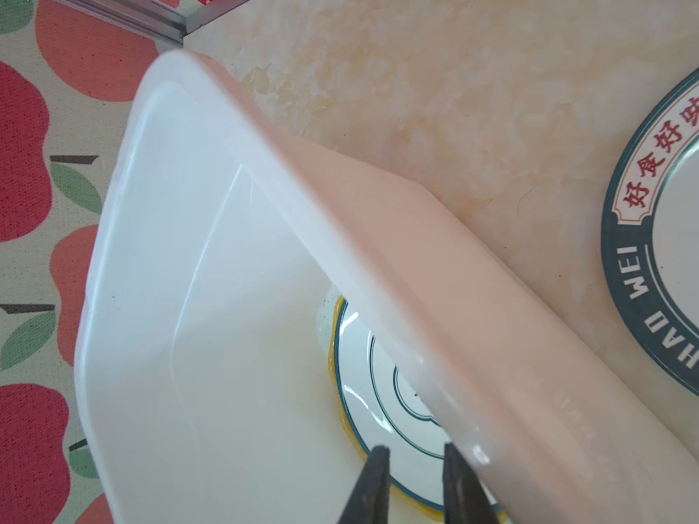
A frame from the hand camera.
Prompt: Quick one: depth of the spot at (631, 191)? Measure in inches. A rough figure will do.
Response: 7 in

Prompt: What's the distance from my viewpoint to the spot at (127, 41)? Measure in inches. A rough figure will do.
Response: 21 in

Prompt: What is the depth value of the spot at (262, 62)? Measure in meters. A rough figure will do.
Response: 0.41 m

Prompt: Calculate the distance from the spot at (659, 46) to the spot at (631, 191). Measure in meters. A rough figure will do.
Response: 0.08 m

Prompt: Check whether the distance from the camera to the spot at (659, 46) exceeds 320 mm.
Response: no

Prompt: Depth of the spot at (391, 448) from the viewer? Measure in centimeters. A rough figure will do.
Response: 30 cm

